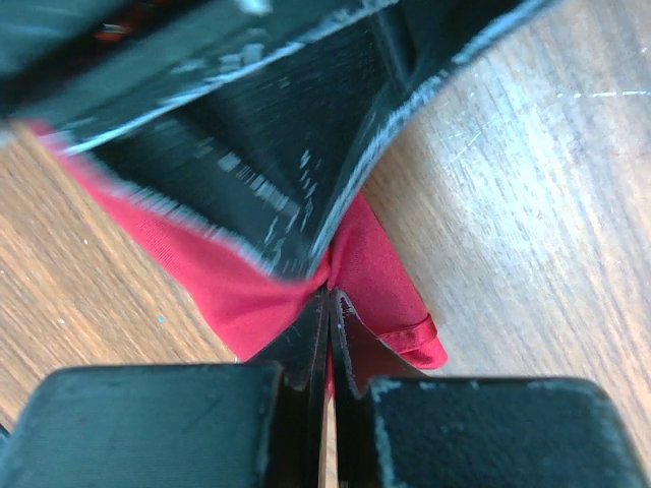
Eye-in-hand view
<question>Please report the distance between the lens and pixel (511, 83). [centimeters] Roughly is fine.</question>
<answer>13 centimeters</answer>
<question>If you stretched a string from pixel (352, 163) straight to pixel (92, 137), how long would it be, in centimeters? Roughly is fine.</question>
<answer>5 centimeters</answer>
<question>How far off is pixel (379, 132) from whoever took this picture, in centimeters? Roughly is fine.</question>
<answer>8 centimeters</answer>
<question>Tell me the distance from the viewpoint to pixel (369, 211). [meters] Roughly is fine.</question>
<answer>0.15 meters</answer>
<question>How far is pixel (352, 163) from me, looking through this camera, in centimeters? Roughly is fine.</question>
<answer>9 centimeters</answer>
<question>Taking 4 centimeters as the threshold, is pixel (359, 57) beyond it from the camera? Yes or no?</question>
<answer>yes</answer>
